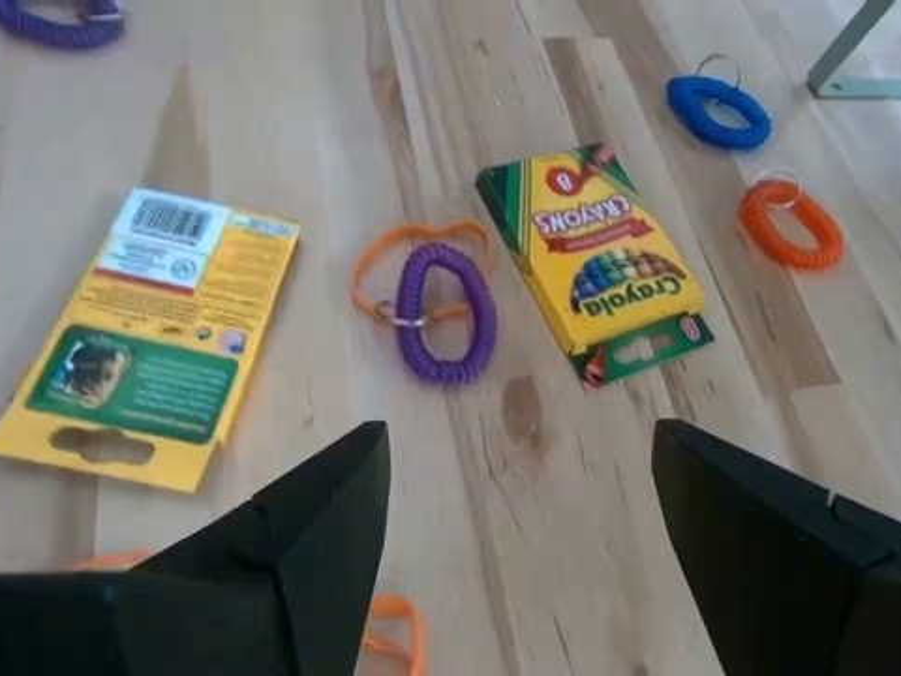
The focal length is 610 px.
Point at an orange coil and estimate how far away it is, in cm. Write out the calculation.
Position in the image: (774, 194)
Opposite edges: (751, 188), (828, 265)
Size in the image = √((828 − 751)² + (265 − 188)²) = 109 px
Actual size ≈ 5.4 cm
Depth = focal length × actual size / size in the image = 610 × 5.4 / 109 = 30.2 cm
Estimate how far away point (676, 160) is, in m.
0.32
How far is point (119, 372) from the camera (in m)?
0.21
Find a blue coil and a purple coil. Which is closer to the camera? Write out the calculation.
Blue coil: pixel (695, 91), depth ≈ 34.2 cm
Purple coil: pixel (440, 372), depth ≈ 23.8 cm
Depths: 23.8 < 34.2
Closer to the camera: purple coil
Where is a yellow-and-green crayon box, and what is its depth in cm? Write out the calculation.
Position in the image: (616, 290)
Opposite edges: (544, 157), (655, 363)
Size in the image = √((655 − 544)² + (363 − 157)²) = 234 px
Actual size ≈ 11.2 cm
Depth = focal length × actual size / size in the image = 610 × 11.2 / 234 = 29.2 cm
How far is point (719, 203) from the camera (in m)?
0.31
